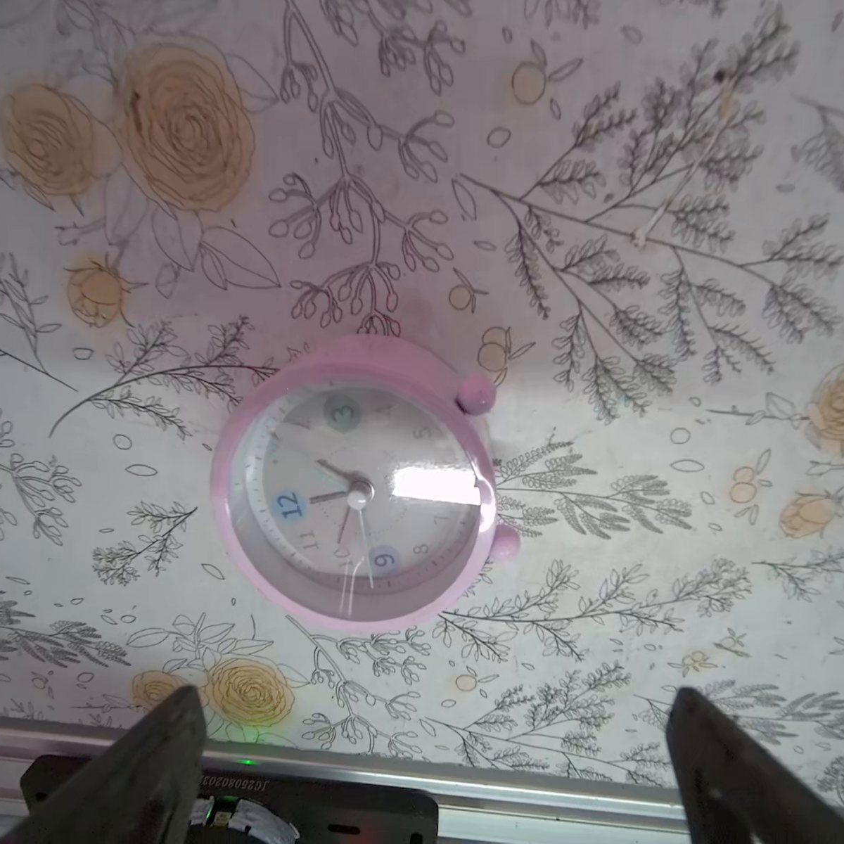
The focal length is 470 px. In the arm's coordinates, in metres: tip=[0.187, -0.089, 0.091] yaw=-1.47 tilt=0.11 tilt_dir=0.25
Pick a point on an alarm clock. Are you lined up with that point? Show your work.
Alarm clock: pixel (355, 499)
Going straight down, the gripper lands at: (443, 538)
Error right in the picture ≈ -0.027 m
Error up in the picture ≈ 0.013 m
Picture right, in the arm's axes = (cos(yaw), sin(yaw)) = (cos(-1.47), sin(-1.47)) = (0.101, -0.995)
Picture up, in the arm's axes = (-sin(yaw), cos(yaw)) = (0.995, 0.101)
Move = error right · picture right + error up · picture up = -0.027 · (0.101, -0.995) + 0.013 · (0.995, 0.101) = (0.010, 0.028) m
New position = tip + move = (0.187, -0.089) + (0.010, 0.028) = (0.197, -0.061) m
Distance to move = √(0.010² + 0.028²) = 0.030 m
Lined up (within 0.02 m)? 0.030 ≥ 0.02, so no
